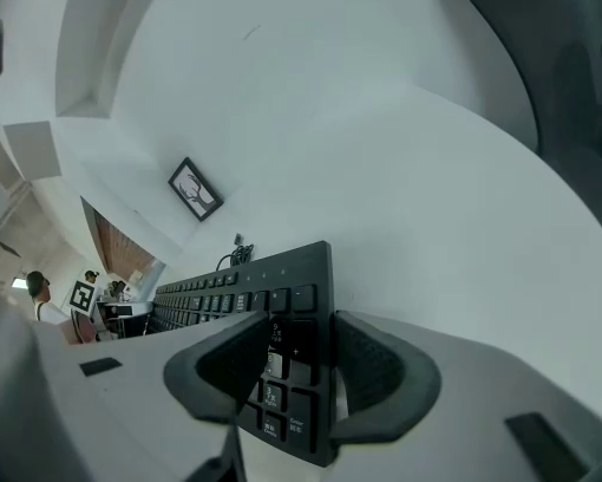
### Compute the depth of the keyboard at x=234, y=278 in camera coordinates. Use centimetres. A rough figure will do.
14 centimetres

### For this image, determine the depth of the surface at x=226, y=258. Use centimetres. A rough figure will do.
28 centimetres

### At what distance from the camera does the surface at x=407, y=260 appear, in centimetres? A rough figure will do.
12 centimetres

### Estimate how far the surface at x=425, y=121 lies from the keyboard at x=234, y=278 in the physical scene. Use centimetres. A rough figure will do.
29 centimetres

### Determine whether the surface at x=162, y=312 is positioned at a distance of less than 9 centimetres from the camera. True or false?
false

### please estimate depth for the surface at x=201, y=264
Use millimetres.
356 millimetres

